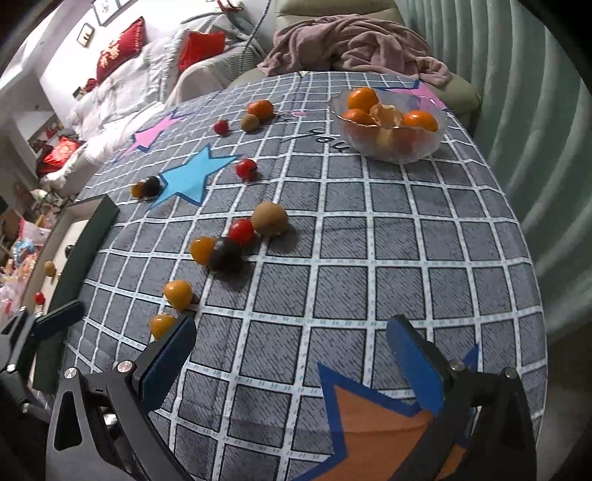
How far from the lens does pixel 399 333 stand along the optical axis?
0.09m

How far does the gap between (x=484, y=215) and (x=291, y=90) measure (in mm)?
396

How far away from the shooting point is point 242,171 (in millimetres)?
211

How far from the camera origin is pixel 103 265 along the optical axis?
0.659ft

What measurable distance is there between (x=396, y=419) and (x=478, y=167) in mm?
253

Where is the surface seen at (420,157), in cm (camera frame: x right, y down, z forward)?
(12.1, -9.0, 17.4)

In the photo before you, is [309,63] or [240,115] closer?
[240,115]

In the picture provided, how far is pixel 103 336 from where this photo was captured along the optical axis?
0.15 metres

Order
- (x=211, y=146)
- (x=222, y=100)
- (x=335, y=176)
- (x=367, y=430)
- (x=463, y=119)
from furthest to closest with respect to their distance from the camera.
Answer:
(x=463, y=119), (x=222, y=100), (x=211, y=146), (x=335, y=176), (x=367, y=430)

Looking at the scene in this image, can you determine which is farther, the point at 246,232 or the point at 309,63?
the point at 309,63

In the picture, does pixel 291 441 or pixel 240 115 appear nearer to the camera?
pixel 291 441

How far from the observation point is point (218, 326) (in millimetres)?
144

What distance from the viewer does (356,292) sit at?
0.14 meters

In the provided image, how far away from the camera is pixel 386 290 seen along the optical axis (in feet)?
0.45

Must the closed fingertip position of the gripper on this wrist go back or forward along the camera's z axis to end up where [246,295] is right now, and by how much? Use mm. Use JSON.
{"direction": "forward", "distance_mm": 24}

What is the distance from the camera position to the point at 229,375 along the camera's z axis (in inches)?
4.91

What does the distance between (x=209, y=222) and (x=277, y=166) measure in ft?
0.29

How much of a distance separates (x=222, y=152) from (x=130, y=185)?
0.562ft

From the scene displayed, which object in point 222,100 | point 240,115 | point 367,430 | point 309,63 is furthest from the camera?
point 309,63

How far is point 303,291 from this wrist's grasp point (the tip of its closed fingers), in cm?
2.3

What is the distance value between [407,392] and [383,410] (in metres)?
0.02

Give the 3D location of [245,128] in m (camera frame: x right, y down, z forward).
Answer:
(-0.063, -0.172, 0.277)

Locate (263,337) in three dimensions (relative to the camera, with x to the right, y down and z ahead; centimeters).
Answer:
(-1.7, 5.3, 13.5)

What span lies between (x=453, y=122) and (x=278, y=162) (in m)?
0.27

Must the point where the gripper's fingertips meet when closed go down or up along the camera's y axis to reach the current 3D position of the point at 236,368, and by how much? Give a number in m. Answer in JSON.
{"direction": "down", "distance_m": 0.035}

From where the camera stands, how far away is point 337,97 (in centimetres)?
20.9

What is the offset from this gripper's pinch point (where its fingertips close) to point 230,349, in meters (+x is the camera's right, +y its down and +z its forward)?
(-0.040, 0.025, 0.005)
